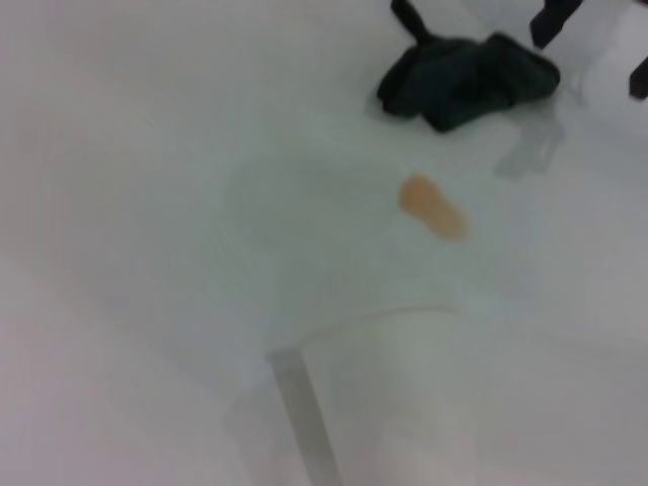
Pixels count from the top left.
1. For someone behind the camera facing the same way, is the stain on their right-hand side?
yes
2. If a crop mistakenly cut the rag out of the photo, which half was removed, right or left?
right
